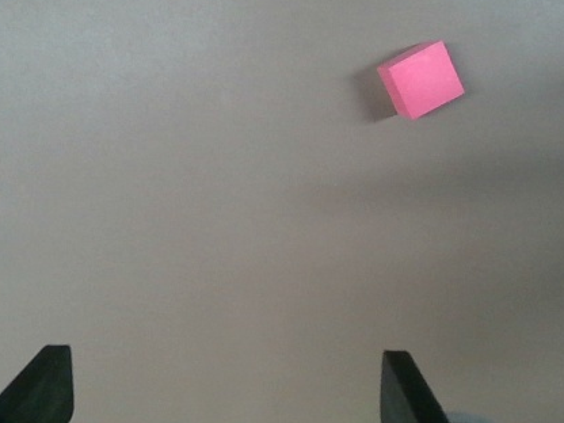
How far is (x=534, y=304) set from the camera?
0.665 metres

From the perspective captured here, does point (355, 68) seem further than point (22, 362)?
No

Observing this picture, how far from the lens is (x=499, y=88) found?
1.939ft

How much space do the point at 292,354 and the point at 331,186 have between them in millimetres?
225

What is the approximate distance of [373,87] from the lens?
1.931 ft

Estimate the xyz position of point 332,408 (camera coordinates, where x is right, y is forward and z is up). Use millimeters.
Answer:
(66, 704, -257)

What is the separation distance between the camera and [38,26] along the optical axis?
1.852 ft

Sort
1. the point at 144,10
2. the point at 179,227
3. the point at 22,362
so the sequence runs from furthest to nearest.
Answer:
the point at 22,362 > the point at 179,227 > the point at 144,10

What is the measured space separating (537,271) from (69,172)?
0.576m

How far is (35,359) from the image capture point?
0.141 meters

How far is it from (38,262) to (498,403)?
2.014 feet

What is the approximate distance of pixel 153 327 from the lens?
0.670m

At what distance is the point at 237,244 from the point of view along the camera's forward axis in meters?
0.640

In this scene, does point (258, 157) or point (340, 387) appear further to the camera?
point (340, 387)

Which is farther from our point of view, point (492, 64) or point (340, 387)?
point (340, 387)

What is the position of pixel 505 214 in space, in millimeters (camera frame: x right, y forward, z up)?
(263, 632, -3)

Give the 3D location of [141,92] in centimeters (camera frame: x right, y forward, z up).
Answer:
(-16.1, 58.7, 13.6)

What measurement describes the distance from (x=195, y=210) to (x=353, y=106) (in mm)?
221

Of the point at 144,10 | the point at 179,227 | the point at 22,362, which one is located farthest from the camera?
the point at 22,362

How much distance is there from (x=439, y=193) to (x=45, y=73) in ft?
1.564

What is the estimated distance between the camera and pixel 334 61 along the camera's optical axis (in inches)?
22.85

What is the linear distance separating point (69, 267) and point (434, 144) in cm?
46.5

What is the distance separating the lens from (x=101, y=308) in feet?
2.172
